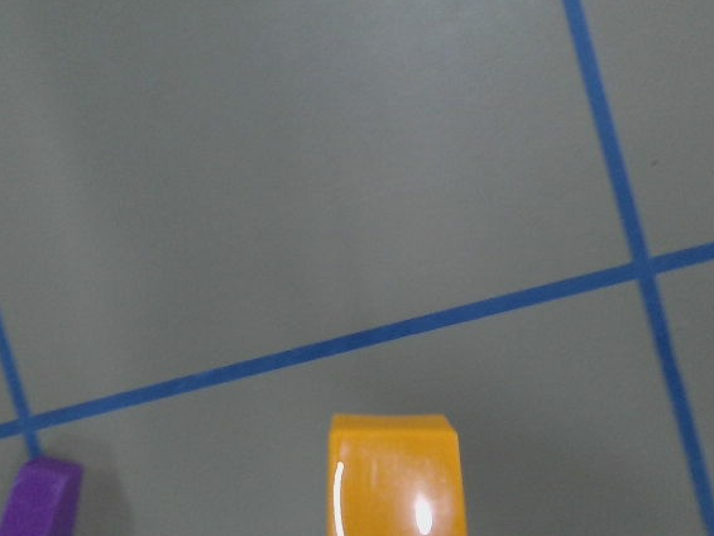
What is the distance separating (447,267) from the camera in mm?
346

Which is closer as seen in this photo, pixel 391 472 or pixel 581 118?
pixel 391 472

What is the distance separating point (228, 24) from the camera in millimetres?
353

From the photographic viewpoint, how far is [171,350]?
0.36 m

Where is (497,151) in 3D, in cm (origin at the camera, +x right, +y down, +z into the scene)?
(8.1, -6.8, 34.2)

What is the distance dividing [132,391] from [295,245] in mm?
139

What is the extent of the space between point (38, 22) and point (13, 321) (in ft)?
0.62

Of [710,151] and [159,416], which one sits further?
[159,416]

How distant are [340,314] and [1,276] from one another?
22.1cm

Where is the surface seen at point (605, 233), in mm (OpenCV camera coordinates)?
(142, -20, 337)

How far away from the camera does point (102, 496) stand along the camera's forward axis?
0.37 metres

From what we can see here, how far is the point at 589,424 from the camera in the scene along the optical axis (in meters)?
0.34

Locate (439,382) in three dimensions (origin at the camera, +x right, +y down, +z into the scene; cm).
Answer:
(4.9, 6.8, 34.8)

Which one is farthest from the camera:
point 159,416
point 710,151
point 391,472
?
point 159,416

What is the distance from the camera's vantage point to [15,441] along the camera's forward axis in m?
0.37

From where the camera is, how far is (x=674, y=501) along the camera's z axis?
1.109ft

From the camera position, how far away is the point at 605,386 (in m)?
0.34

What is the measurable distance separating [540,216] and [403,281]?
0.09 m

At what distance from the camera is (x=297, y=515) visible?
358mm

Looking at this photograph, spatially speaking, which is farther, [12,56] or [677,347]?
[12,56]

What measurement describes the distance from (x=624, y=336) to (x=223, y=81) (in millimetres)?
281

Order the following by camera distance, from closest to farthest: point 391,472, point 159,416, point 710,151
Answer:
point 391,472, point 710,151, point 159,416

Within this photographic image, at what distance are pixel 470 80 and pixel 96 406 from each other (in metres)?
0.30
